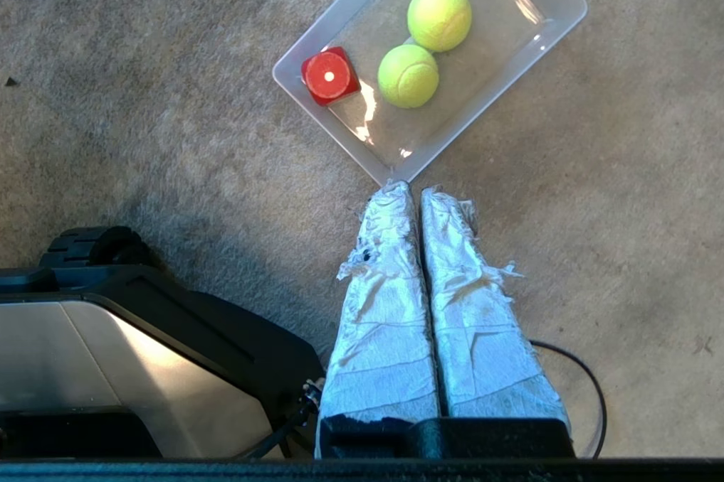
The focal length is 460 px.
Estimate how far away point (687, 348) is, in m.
0.62
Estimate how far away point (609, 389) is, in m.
0.64
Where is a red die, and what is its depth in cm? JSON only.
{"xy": [329, 77], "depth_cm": 47.5}
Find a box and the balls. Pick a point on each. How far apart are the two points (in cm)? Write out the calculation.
Box: pixel (560, 19), depth ≈ 48.0 cm
Balls: pixel (408, 77), depth ≈ 46.2 cm
Gap across the image ≈ 17.5 cm
Depth gap = 48.0 - 46.2 = 1.8 cm
Distance = sqrt(gap across the image^2 + depth gap^2) = sqrt(17.5^2 + 1.8^2) = 17.6 cm
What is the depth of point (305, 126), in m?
0.54
